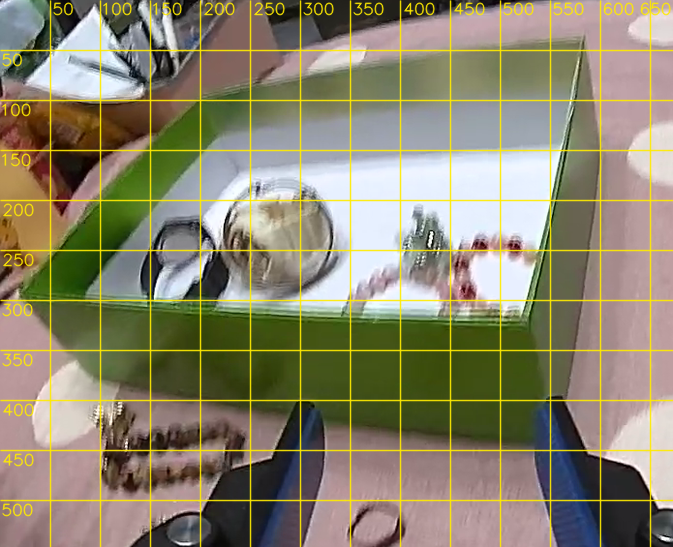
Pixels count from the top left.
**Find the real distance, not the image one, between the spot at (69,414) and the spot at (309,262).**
about 17.2 cm

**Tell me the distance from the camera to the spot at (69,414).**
about 32.6 cm

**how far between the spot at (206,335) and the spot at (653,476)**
about 17.7 cm

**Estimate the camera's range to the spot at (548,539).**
about 17.9 cm

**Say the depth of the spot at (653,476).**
about 17.9 cm

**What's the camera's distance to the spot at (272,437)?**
about 26.0 cm

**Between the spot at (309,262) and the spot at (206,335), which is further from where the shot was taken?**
the spot at (309,262)

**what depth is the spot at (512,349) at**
about 16.9 cm

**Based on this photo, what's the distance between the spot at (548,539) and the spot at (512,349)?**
about 7.2 cm

